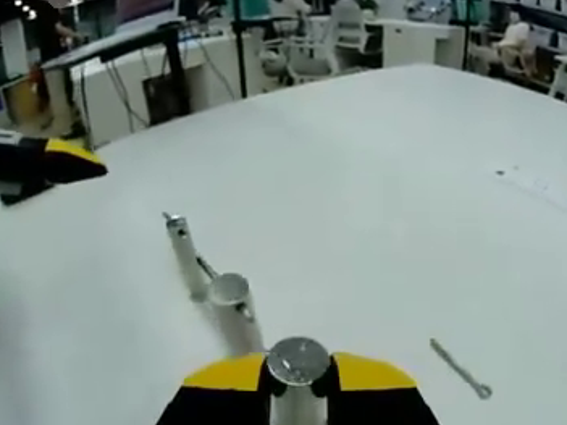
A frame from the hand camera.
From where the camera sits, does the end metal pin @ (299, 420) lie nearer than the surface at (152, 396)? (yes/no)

Yes

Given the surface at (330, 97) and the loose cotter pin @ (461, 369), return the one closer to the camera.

The loose cotter pin @ (461, 369) is closer.

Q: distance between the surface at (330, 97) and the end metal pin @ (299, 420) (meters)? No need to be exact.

Looks like 0.60 meters.

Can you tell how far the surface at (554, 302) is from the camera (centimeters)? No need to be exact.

The depth is 19 centimeters.

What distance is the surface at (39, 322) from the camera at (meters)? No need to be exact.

Somewhere near 0.21 meters.

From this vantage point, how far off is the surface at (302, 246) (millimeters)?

About 270 millimeters.

